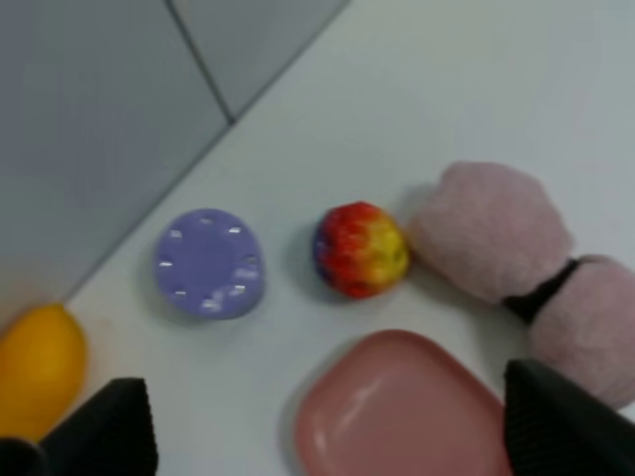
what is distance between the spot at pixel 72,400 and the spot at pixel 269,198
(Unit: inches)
7.7
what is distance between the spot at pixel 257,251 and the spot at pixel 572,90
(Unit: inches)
10.9
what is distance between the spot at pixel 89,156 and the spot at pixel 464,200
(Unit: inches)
10.2
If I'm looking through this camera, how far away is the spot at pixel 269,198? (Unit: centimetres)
46.1
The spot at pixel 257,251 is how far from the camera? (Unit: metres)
0.431
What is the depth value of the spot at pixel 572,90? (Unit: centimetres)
47.8
